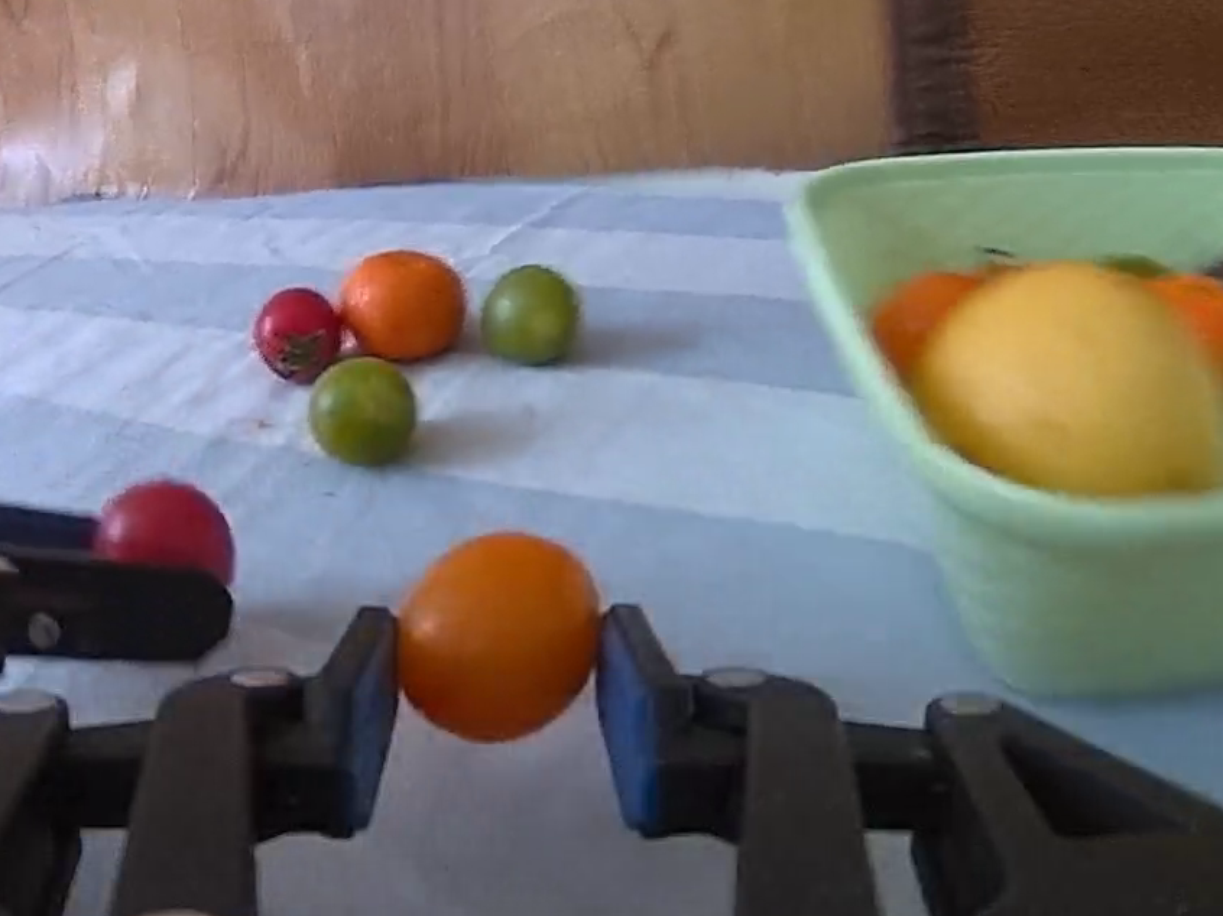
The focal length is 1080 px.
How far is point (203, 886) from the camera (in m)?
0.062
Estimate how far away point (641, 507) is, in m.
0.241
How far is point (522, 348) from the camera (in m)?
0.308
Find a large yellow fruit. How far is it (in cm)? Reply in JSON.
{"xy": [1060, 379], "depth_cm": 16.2}
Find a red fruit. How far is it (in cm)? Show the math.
Position in the image: (159, 522)
Edge pixels: (100, 511), (233, 539)
Apparent span = √((233 − 100)² + (539 − 511)²) = 136 px
True span ≈ 2.6 cm
Depth = focal length × true span / apparent span = 1080 × 2.6 / 136 = 20.6 cm
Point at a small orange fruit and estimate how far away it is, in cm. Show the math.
Position in the image: (498, 633)
Edge pixels: (499, 533), (499, 740)
Apparent span = 740 − 533 = 207 px
True span ≈ 2.6 cm
Depth = focal length × true span / apparent span = 1080 × 2.6 / 207 = 13.6 cm
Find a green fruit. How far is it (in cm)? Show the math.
Position in the image: (360, 405)
Edge pixels: (308, 411), (417, 411)
Apparent span = 417 − 308 = 109 px
True span ≈ 2.8 cm
Depth = focal length × true span / apparent span = 1080 × 2.8 / 109 = 27.7 cm
